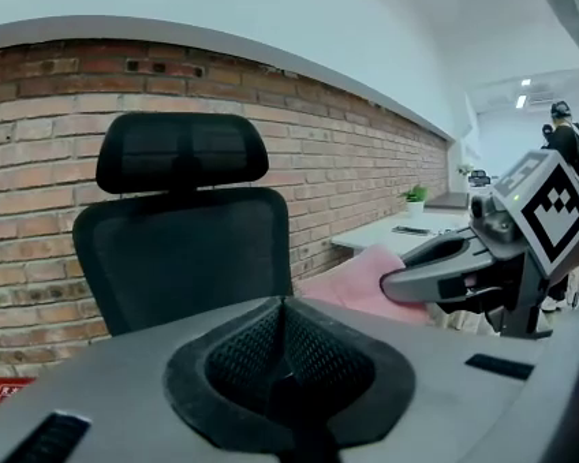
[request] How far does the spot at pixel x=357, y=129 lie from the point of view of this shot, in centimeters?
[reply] 113.8 cm
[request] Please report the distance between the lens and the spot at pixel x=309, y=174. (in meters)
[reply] 0.914 m
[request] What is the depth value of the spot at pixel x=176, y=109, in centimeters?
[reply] 54.1 cm
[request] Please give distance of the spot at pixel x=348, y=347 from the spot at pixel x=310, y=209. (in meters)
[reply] 0.877 m
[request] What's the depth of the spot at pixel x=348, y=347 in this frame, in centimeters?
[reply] 7.4 cm
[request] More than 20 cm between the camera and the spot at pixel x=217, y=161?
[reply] yes
